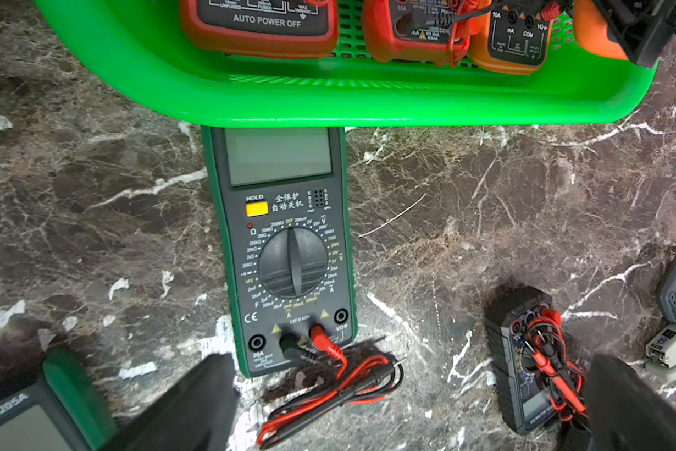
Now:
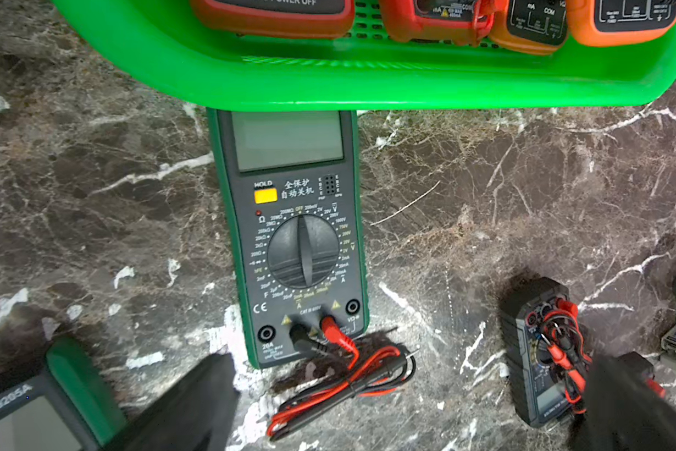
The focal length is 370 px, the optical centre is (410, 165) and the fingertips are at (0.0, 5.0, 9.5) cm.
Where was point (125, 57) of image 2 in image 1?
[117, 77]
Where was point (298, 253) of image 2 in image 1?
[288, 264]
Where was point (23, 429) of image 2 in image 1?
[18, 438]
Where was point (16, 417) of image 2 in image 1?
[12, 426]
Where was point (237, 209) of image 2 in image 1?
[229, 222]
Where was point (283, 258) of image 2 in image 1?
[273, 269]
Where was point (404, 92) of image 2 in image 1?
[383, 110]
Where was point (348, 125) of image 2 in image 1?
[337, 140]
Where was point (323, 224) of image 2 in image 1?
[312, 235]
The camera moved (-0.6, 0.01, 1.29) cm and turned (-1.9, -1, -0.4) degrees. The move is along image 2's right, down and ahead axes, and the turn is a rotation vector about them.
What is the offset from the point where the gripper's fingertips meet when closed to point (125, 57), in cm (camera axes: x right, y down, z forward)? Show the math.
Same point in image 1: (117, 77)
Lens distortion: small, but non-square pixels can throw off triangulation
Depth ~ 13.2 cm
Right of the camera ~ -10.1 cm
Down from the camera ~ -3.6 cm
Offset = (right, down, depth) - fingertips = (-10.1, -3.6, 13.2) - (0.0, 5.0, 9.5) = (-10.1, -8.6, 3.7) cm
Would the fingertips close on that exact spot? no
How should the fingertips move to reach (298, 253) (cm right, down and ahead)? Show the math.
Same point in image 1: (288, 264)
Lens distortion: small
With the camera's turn undone = (288, 264) rotated by (1.9, 1, 0.4) degrees = (295, 250)
Disparity in x = 295 - 298 = -3 px, too small to triangulate
Depth ~ 23.3 cm
Right of the camera ~ -7.0 cm
Down from the camera ~ 5.2 cm
Offset = (right, down, depth) - fingertips = (-7.0, 5.2, 23.3) - (0.0, 5.0, 9.5) = (-7.0, 0.2, 13.8) cm
Would the fingertips close on that exact spot? no
